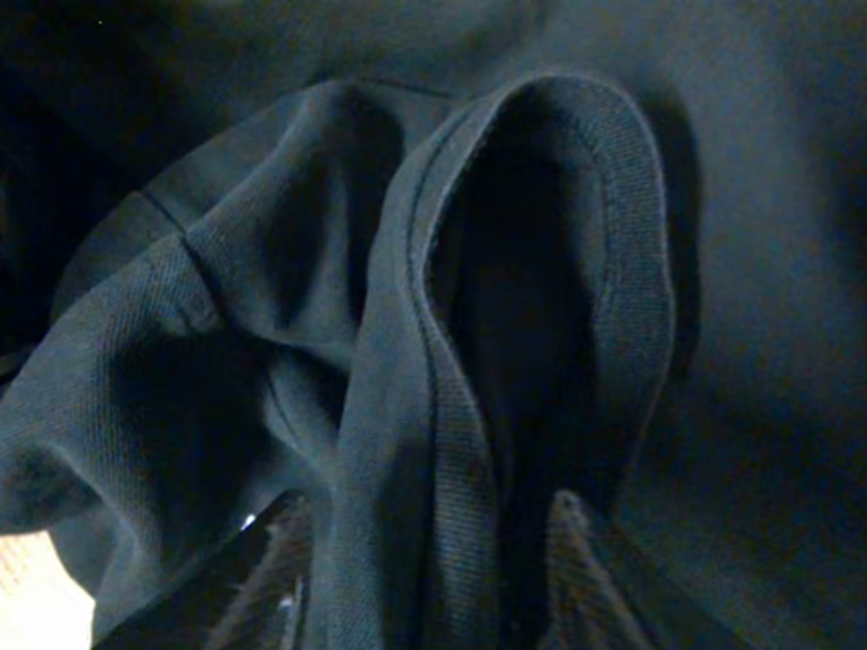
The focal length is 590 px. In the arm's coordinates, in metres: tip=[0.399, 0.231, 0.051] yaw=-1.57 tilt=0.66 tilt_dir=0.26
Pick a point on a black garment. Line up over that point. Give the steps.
Black garment: pixel (336, 269)
Where the gripper would land: (473, 503)
Offset right in the picture ≈ -0.030 m
Offset up in the picture ≈ 0.055 m
Picture right, in the arm's axes = (cos(yaw), sin(yaw)) = (cos(-1.57), sin(-1.57)) = (0.001, -1.000)
Picture up, in the arm's axes = (-sin(yaw), cos(yaw)) = (1.000, 0.001)
Move = offset right · picture right + offset up · picture up = -0.030 · (0.001, -1.000) + 0.055 · (1.000, 0.001) = (0.055, 0.030) m
Goal = tip + move = (0.399, 0.231) + (0.055, 0.030) = (0.454, 0.261) m
Length of the move = √(0.055² + 0.030²) = 0.063 m
Lined up to begin with (within 0.02 m)? 0.063 ≥ 0.02, so no
